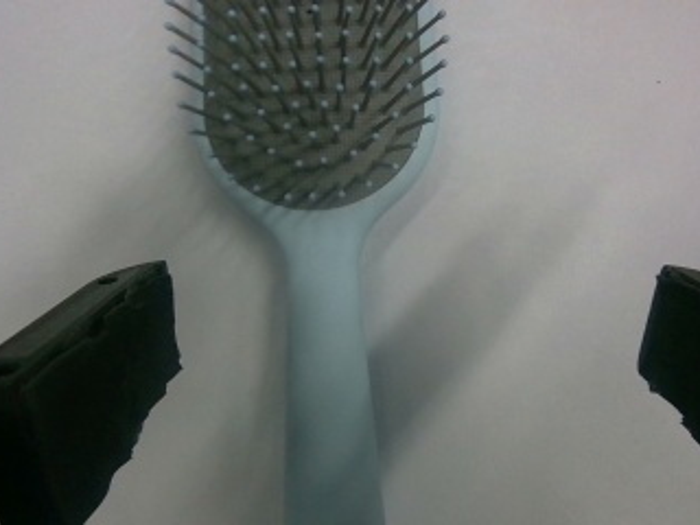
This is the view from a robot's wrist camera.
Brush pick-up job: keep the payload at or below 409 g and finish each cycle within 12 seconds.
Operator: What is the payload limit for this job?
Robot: 409 g
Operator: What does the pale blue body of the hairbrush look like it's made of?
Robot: Smooth matte plastic
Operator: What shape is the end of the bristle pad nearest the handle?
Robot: It is rounded, like the end of an oval.
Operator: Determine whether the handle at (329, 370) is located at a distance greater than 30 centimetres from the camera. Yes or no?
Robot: No
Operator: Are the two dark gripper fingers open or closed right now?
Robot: They are open, with a wide gap between them.
